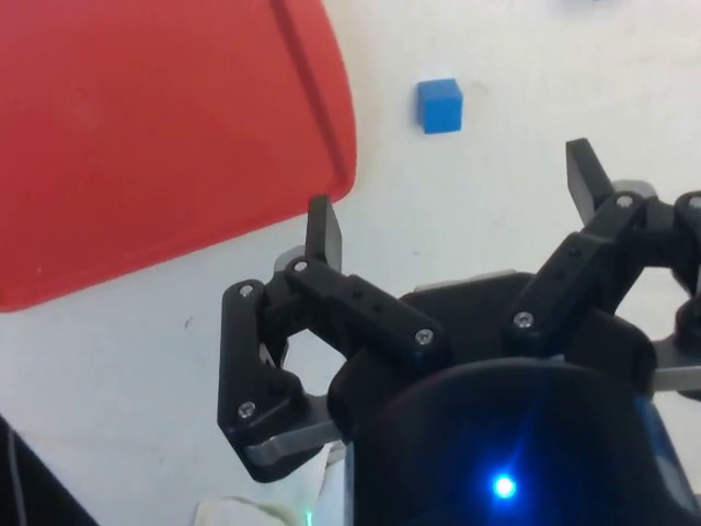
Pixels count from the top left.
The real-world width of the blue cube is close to 3 centimetres.
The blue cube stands 3 centimetres high.
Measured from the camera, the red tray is 52 centimetres away.
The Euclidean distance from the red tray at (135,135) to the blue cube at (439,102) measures 23 centimetres.
